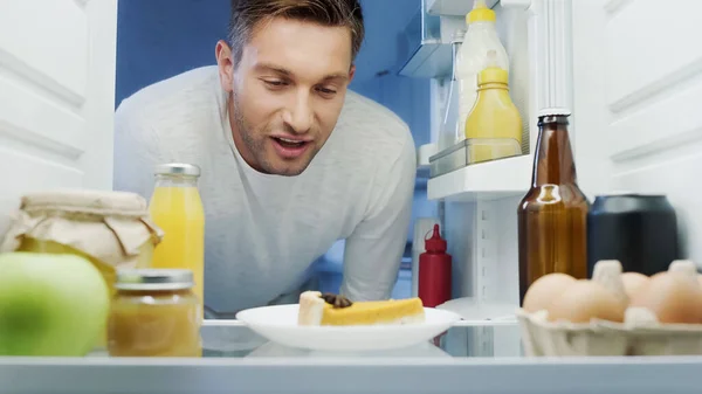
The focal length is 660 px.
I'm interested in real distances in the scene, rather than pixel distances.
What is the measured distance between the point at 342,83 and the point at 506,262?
0.54 metres

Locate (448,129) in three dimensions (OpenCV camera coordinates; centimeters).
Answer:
(21, -14, 141)

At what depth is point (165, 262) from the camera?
2.49ft

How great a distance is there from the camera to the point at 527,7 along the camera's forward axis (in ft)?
3.39

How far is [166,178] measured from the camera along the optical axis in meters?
0.77

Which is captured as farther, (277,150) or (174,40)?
(174,40)

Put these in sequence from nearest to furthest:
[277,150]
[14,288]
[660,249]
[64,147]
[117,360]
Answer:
[117,360]
[14,288]
[660,249]
[64,147]
[277,150]

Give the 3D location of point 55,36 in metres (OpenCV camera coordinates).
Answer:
(-0.37, -0.20, 0.83)

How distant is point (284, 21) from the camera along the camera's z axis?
1.45 meters

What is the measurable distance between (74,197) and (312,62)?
33.9 inches

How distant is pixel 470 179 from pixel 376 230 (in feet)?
2.18

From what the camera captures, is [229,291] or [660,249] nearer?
[660,249]

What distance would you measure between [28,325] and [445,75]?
4.84ft

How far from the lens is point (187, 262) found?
2.50 feet

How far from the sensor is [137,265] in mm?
657

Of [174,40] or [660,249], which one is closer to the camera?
[660,249]

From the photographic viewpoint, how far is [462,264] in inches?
61.0

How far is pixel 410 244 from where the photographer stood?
2.06 m

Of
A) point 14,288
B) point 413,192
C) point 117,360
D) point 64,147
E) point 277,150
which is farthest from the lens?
point 413,192

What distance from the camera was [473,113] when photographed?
1134 millimetres

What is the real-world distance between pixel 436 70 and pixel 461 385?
57.3 inches

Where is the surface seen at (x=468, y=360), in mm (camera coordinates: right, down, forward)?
(77, 108, 433)

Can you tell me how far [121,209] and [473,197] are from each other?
31.2 inches
